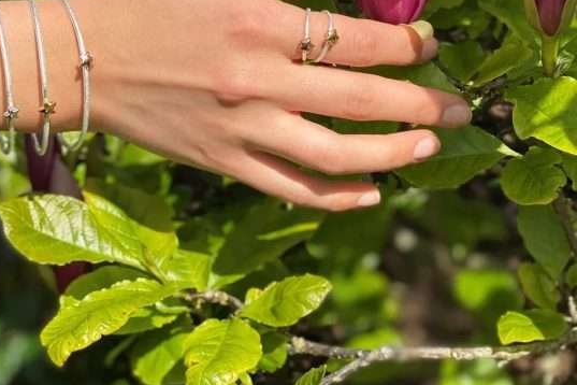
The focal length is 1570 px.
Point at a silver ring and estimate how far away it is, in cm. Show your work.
Position in the image: (328, 39)
Endpoints: (320, 61), (332, 15)
Apparent size = √((332 − 320)² + (61 − 15)²) = 48 px
Actual size ≈ 1.9 cm
Distance from the camera = focal length × actual size ÷ apparent size = 1570 × 1.9 ÷ 48 = 62.1 cm
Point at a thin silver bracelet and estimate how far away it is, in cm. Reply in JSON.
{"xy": [86, 80], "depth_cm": 66.5}
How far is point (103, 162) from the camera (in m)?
0.810
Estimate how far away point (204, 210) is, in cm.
81.0
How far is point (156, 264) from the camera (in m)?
0.717
